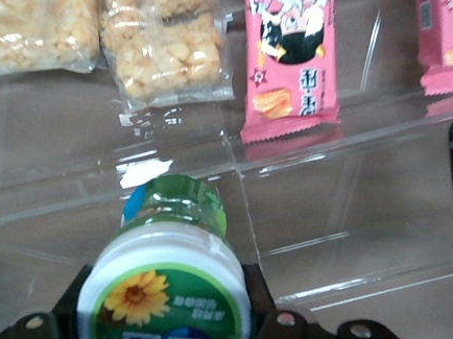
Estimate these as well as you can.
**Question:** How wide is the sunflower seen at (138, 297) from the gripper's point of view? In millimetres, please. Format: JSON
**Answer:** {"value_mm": 18}

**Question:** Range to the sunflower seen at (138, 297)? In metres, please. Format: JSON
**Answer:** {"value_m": 0.117}

